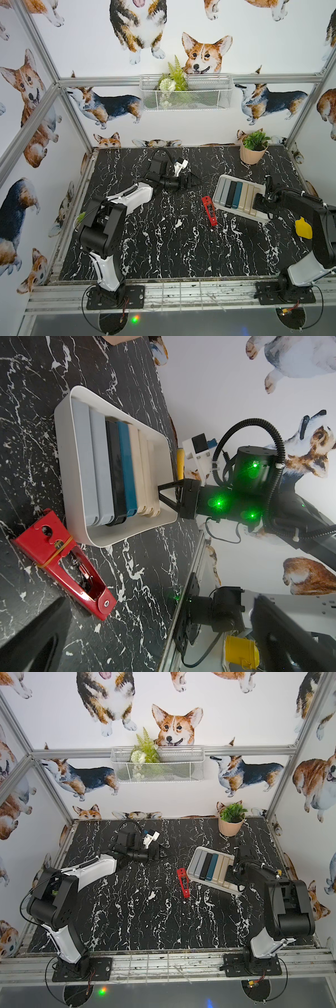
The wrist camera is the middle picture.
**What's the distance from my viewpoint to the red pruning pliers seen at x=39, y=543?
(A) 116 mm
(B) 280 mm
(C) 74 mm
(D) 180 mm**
(D)

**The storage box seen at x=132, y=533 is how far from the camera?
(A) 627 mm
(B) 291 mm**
(B)

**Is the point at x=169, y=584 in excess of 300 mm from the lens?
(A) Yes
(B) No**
(A)

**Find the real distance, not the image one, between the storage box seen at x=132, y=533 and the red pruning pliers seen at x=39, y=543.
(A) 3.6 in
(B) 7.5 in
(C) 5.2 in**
(C)

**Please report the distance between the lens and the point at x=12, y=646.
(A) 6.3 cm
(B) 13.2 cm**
(A)

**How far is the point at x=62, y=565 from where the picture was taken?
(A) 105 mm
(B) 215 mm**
(B)

